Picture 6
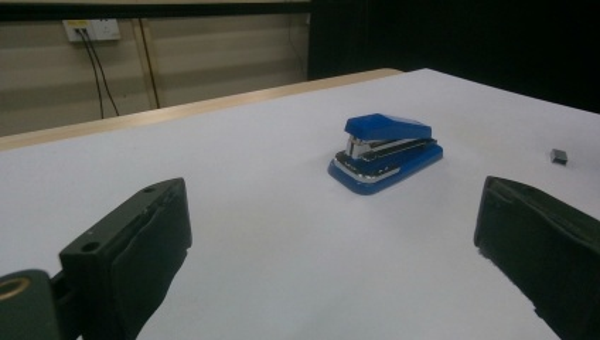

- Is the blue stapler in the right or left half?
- Right
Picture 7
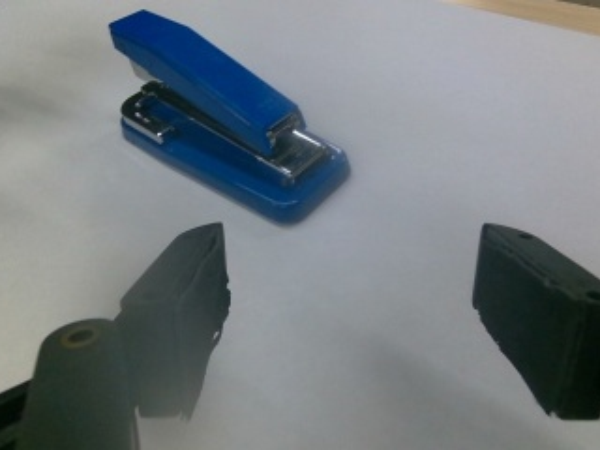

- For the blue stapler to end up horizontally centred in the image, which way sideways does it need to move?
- Right
